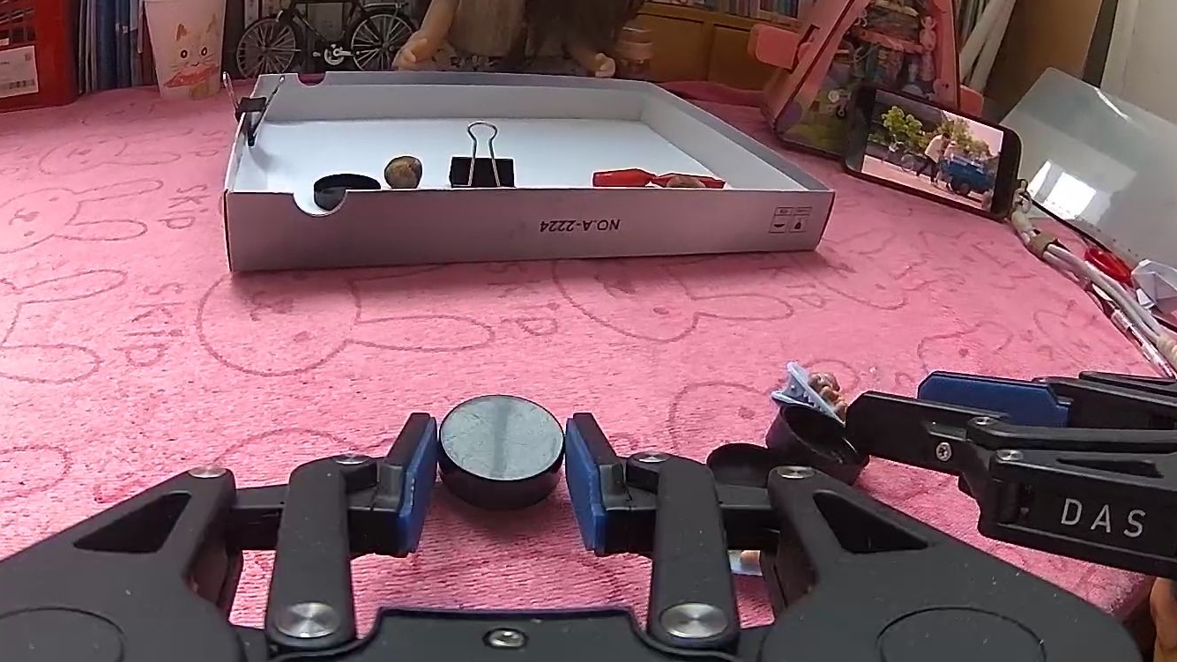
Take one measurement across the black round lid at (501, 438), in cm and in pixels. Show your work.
Real span ≈ 3.0 cm
Opposite edges: (501, 395), (501, 509)
Apparent span = 509 - 395 = 114 px
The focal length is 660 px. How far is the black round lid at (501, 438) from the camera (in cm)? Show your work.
Distance from the camera = focal length · real span / apparent span = 660 · 3.0 / 114 = 17.4 cm
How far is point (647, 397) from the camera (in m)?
0.212
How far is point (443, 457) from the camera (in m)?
0.156
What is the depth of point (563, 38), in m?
0.514
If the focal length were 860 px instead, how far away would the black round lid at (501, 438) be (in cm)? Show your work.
Distance from the camera = focal length · real span / apparent span = 860 · 3.0 / 114 = 22.6 cm
